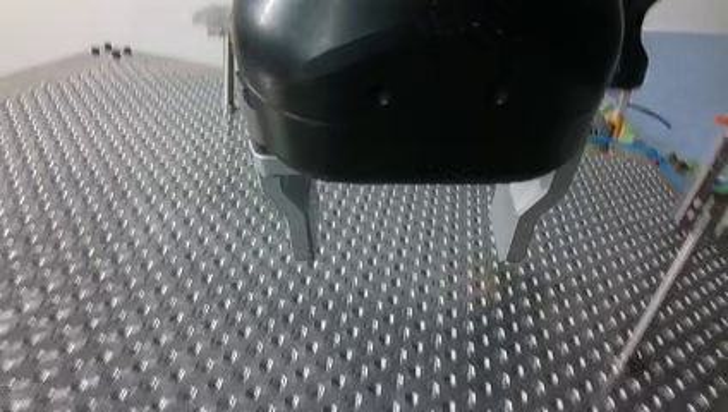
In terms of distance to the camera, which is greater: the surface at (424, 254) or the surface at (289, 366)?
the surface at (424, 254)
Give the depth of the surface at (318, 290) relative to the camera.
approx. 0.345 m
Along the viewing direction, how far away is the surface at (613, 273)?
approx. 0.418 m
Who's closer to the camera, the surface at (179, 266) or the surface at (615, 287)?
the surface at (179, 266)
what depth is the surface at (72, 153) at
approx. 0.456 m
Tell me how far it is between the surface at (615, 287) and the surface at (72, 153).
approx. 0.463 m
